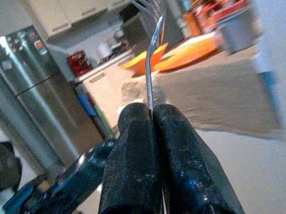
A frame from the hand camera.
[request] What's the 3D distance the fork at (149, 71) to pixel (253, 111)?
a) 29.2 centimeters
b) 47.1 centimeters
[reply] b
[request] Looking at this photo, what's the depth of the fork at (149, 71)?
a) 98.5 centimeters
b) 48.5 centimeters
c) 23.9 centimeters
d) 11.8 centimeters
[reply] d
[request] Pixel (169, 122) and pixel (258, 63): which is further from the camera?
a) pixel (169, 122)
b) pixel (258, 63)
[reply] b
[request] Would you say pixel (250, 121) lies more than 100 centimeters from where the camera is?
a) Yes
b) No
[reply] b
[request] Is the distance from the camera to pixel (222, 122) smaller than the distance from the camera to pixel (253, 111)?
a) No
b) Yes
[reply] a
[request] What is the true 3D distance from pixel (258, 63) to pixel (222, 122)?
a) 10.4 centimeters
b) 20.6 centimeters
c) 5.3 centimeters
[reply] b
